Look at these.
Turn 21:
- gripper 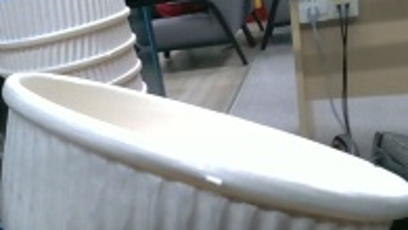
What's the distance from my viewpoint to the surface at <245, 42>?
394 cm
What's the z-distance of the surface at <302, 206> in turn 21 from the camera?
6 cm
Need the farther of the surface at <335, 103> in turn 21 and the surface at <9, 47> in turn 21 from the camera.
the surface at <335, 103> in turn 21
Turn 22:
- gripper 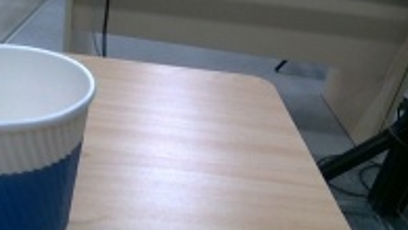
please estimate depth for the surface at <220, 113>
40 cm
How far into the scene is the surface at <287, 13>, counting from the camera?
157 cm
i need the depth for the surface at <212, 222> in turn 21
5 cm
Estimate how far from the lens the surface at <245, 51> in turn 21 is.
375 cm
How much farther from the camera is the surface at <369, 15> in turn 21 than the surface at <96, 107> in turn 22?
109 cm
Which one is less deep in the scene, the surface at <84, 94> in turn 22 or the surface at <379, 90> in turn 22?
the surface at <84, 94> in turn 22
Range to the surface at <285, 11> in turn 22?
157 cm
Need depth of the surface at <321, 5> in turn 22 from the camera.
157 cm
